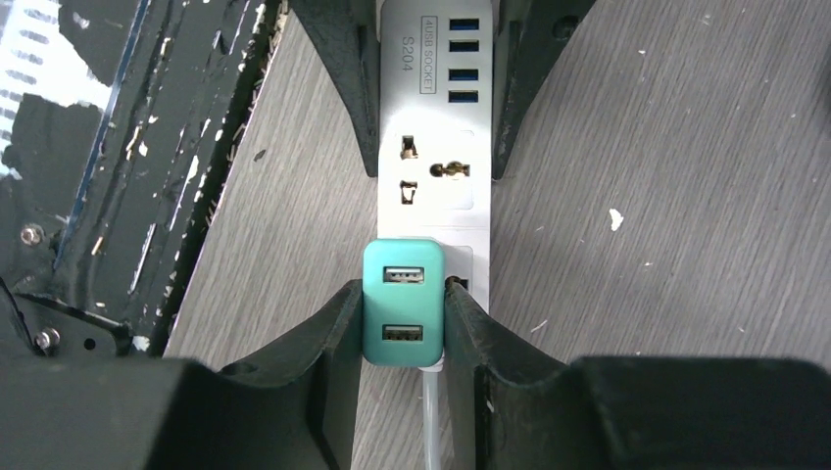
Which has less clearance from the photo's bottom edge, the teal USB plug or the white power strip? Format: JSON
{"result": "the teal USB plug"}

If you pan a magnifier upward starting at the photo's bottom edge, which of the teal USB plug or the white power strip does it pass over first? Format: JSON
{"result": "the teal USB plug"}

